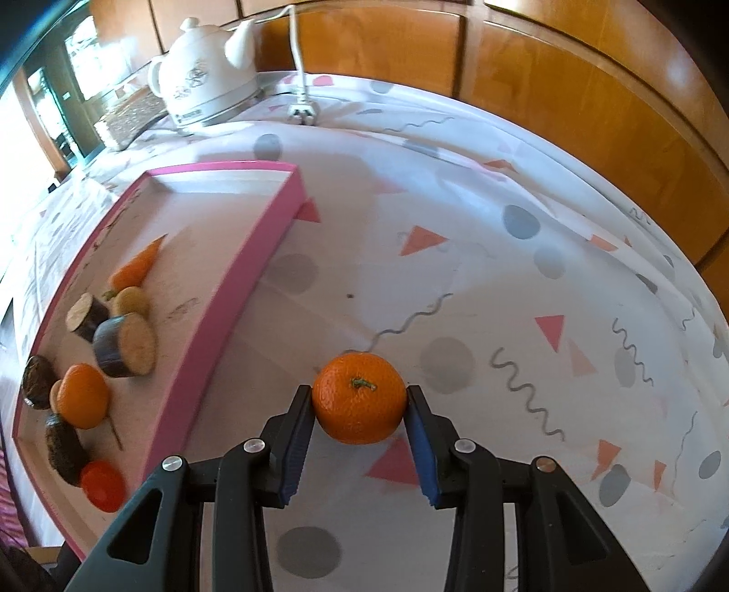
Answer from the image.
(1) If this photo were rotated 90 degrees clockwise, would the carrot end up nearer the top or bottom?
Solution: Top
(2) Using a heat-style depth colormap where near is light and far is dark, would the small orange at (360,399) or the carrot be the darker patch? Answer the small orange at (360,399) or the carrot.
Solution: The carrot
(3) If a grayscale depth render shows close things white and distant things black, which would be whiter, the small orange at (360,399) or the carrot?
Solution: The small orange
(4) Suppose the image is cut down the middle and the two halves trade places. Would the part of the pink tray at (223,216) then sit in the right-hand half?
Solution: Yes
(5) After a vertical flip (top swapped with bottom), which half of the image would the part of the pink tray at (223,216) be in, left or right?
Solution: Left
